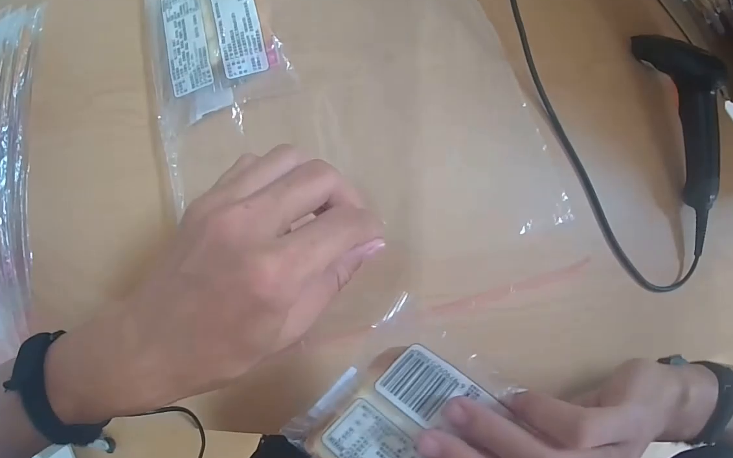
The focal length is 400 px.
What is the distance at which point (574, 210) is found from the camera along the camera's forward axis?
0.285 meters

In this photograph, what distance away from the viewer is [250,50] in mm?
260

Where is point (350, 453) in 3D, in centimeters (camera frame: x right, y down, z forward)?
(-0.7, 11.6, 18.3)

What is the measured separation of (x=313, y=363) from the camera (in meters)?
0.283

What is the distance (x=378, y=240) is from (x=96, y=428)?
19.4 cm

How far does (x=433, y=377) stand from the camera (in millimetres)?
187

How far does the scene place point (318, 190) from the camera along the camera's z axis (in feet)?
0.585

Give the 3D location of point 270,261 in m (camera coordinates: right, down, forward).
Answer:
(-0.036, 0.012, 0.148)

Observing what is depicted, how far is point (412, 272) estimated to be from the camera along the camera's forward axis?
0.927ft

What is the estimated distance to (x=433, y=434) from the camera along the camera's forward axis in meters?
0.165

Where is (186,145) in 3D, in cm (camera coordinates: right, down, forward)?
(-13.1, -6.0, 26.4)

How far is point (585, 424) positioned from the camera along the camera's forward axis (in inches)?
5.23

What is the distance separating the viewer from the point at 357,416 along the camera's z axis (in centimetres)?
18.8
